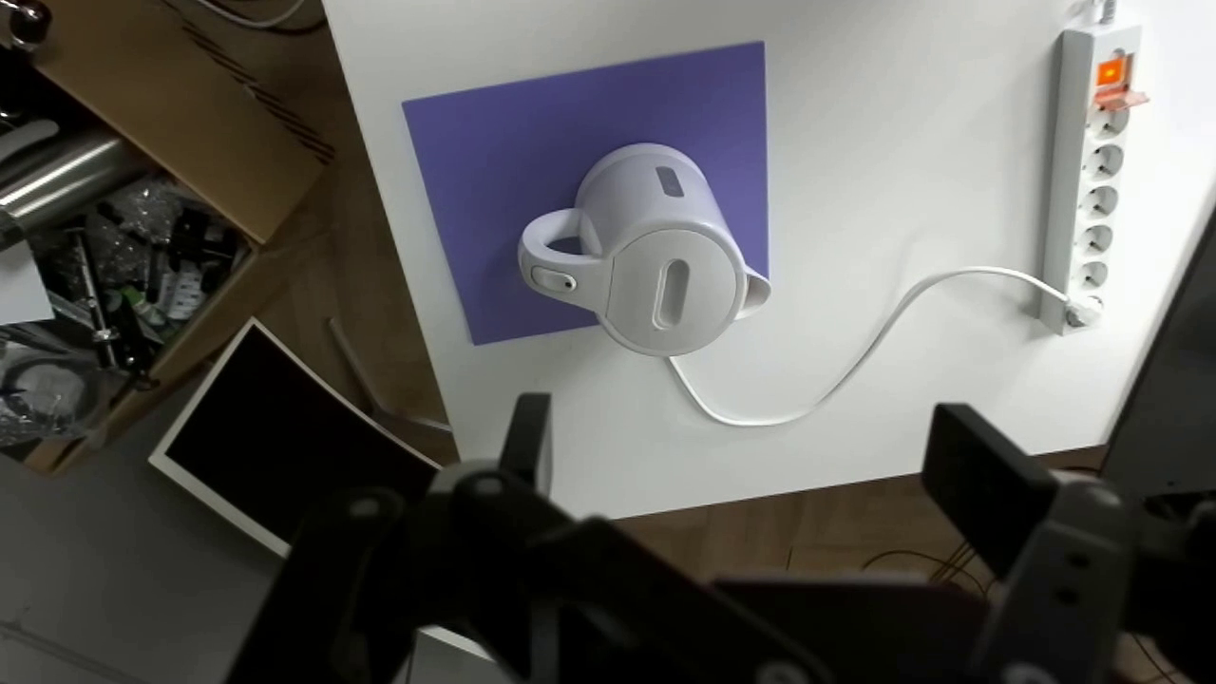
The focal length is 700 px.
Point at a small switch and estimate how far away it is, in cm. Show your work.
Pixel: (555, 281)
Endpoints: (531, 274), (576, 287)
Size in the image = √((576 - 531)² + (287 - 274)²) = 47 px
Real size ≈ 3.7 cm
Depth = focal length × real size / size in the image = 700 × 3.7 / 47 = 55.1 cm
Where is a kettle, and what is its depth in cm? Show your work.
Pixel: (660, 276)
Endpoints: (578, 305), (718, 207)
Size in the image = √((718 - 578)² + (305 - 207)²) = 171 px
Real size ≈ 13.7 cm
Depth = focal length × real size / size in the image = 700 × 13.7 / 171 = 56.1 cm
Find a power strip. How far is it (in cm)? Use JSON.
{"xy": [1099, 98], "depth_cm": 64.1}
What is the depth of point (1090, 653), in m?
0.07
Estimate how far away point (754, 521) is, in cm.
203.7
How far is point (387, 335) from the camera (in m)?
1.54
